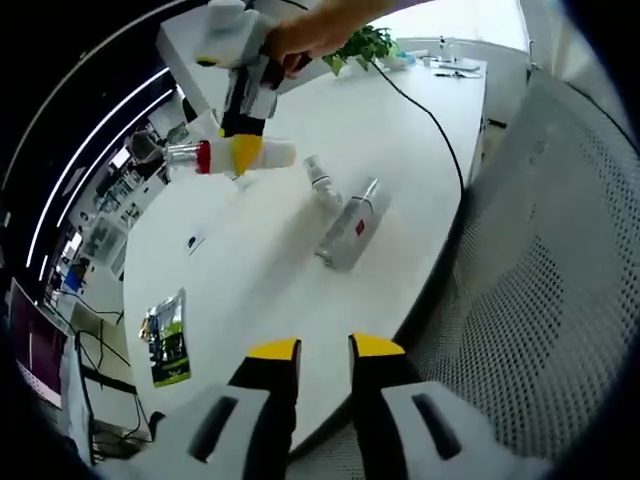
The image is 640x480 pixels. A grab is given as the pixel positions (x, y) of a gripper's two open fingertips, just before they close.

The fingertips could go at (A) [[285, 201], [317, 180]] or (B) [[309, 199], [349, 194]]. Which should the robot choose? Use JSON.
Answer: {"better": "B", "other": "finger_hits_object"}

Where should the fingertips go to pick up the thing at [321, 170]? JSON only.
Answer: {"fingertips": [[307, 192], [336, 178]]}

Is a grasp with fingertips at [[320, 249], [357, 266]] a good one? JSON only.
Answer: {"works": false, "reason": "off_balance"}

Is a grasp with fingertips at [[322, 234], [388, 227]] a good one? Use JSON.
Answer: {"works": true}

